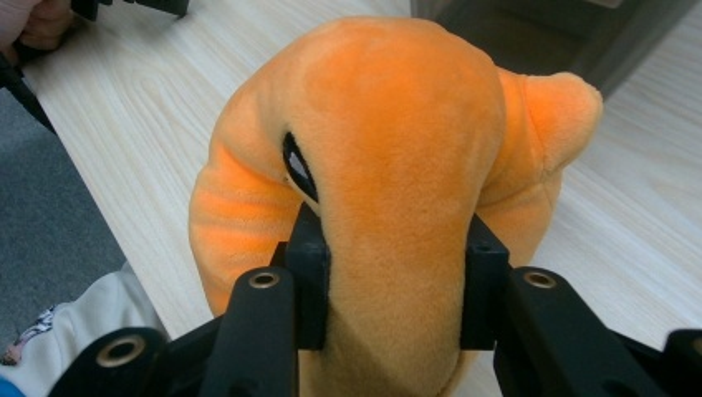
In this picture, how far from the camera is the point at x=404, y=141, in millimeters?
That's 71 mm.
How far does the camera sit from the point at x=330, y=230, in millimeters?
The point at x=330, y=230 sits about 73 mm away.
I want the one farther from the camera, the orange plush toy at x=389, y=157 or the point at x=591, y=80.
the point at x=591, y=80
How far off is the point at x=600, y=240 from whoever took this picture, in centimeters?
I'd say 18.1 cm.
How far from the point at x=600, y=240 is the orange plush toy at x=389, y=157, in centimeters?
Approximately 16.4 cm.
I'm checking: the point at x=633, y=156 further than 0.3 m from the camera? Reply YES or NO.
NO
